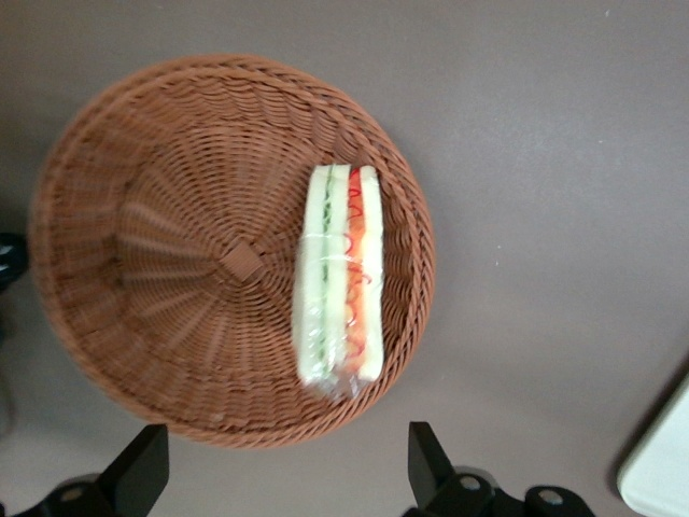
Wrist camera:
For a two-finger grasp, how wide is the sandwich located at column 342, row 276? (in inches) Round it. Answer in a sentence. Edge to edge, the sandwich located at column 342, row 276 spans 2 inches.
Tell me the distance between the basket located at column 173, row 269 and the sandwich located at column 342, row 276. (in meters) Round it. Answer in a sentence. In the real scene, the basket located at column 173, row 269 and the sandwich located at column 342, row 276 are separated by 0.17 meters, point to point.
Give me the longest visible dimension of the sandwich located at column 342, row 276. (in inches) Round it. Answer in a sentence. End to end, the sandwich located at column 342, row 276 spans about 6 inches.
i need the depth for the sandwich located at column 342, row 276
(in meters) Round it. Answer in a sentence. The camera is separated from the sandwich located at column 342, row 276 by 0.25 meters.
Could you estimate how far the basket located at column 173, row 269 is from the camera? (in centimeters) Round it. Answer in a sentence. The z-distance from the camera to the basket located at column 173, row 269 is 34 centimeters.
